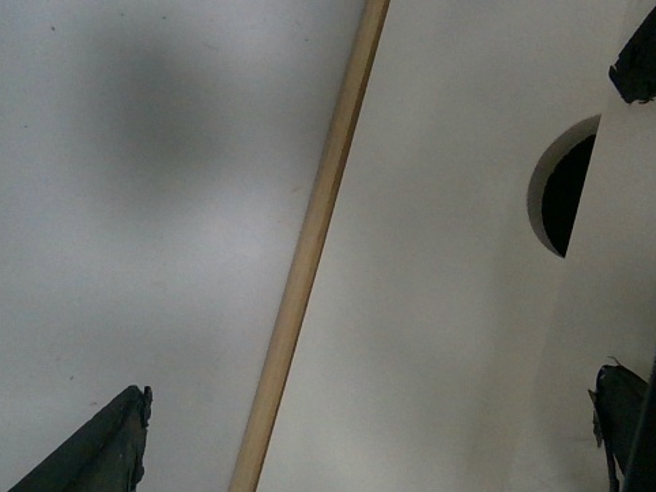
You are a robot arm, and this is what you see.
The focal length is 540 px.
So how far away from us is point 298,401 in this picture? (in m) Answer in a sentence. The distance between the lens and point 298,401 is 0.204 m.
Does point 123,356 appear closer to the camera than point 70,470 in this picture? No.
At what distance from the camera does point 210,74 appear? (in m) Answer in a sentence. The z-distance from the camera to point 210,74 is 0.191 m.
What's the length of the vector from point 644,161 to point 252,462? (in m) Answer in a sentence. Measured point to point, point 644,161 and point 252,462 are 0.170 m apart.
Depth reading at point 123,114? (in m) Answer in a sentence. Looking through the camera, point 123,114 is about 0.176 m away.
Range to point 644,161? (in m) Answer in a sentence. Point 644,161 appears at a camera distance of 0.105 m.
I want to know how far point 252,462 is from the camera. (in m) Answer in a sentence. The distance between the lens and point 252,462 is 0.209 m.
